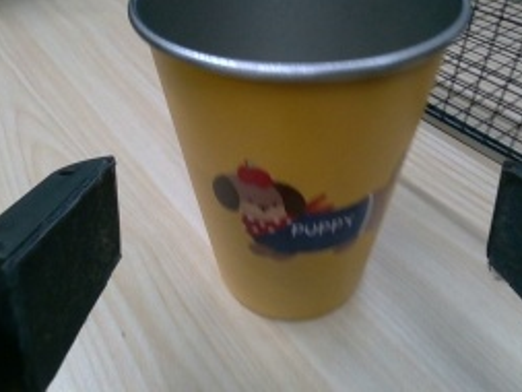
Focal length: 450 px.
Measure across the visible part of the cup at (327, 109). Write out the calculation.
Actual span ~ 6.9 cm
Edges: (186, 161), (437, 70)
Span in pixels = sqrt((437 - 186)**2 + (161 - 70)**2) = 267 px
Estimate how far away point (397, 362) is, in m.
0.155
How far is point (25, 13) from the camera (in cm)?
38.9
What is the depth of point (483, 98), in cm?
27.1
